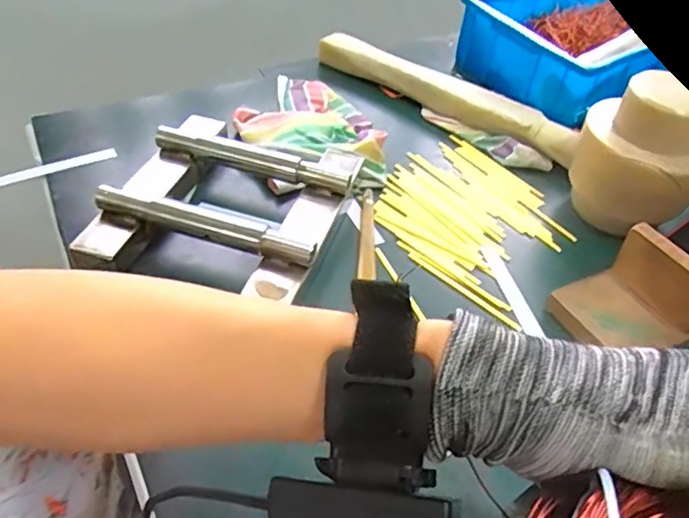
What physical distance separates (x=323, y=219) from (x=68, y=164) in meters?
0.25

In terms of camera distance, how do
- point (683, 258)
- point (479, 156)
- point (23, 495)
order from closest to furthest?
1. point (683, 258)
2. point (479, 156)
3. point (23, 495)

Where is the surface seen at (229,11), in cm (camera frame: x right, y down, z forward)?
(-27.5, -58.8, 138.7)

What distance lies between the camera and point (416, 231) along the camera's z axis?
1.692ft

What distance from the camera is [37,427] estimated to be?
21.0cm

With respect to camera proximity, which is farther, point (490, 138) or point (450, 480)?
point (490, 138)

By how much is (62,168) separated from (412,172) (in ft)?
1.08

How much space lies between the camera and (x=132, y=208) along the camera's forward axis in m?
0.44

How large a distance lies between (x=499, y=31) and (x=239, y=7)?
0.90 m

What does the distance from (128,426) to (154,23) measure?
133.8 centimetres

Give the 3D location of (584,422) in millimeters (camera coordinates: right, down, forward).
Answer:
(74, 50, 180)

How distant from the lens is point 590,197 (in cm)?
54.4

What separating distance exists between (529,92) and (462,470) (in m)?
0.54

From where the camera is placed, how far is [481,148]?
616mm

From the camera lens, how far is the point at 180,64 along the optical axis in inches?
58.52

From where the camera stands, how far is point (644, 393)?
0.585ft

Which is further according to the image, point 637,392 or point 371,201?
point 371,201

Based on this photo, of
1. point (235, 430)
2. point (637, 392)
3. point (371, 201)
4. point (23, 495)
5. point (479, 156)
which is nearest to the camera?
point (637, 392)

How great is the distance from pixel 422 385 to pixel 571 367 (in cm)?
4.9

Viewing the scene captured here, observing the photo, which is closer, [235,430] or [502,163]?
[235,430]

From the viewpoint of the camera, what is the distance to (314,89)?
25.67 inches

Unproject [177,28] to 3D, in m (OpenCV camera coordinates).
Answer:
(-0.401, -0.551, 1.396)

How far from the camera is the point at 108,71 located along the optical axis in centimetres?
139.7
